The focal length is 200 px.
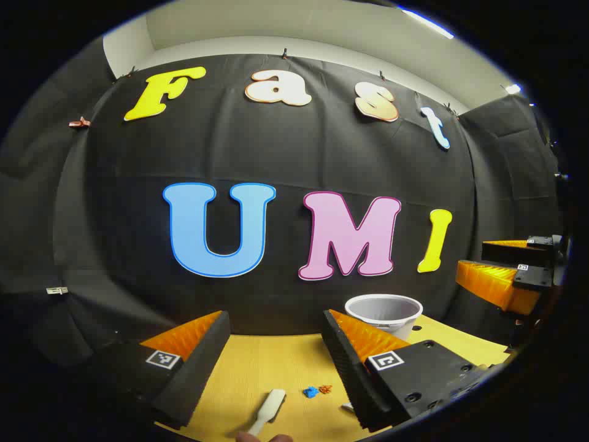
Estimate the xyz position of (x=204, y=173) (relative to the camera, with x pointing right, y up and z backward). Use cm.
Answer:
(-23.3, 14.3, -46.0)

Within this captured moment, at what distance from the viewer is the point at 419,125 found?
2.040ft

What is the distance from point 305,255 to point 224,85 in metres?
0.682

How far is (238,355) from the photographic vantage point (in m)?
0.416

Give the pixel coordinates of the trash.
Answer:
(313,391)

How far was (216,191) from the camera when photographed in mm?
467

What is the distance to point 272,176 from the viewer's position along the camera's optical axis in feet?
1.630

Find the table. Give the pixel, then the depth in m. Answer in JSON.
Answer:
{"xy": [261, 361], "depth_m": 0.397}

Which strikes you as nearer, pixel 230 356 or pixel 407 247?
pixel 230 356

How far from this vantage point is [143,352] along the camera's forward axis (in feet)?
0.165

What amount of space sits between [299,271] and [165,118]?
2.247 feet

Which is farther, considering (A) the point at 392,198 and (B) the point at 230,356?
(A) the point at 392,198

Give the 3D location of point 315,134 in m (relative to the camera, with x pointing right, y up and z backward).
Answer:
(0.068, 0.291, -0.528)

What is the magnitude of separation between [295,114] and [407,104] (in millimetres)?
574

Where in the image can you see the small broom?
[268,410]

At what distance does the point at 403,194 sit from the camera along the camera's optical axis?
0.595 m

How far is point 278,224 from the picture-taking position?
1.671 ft

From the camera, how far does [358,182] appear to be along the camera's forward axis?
555 mm

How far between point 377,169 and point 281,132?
0.323 meters
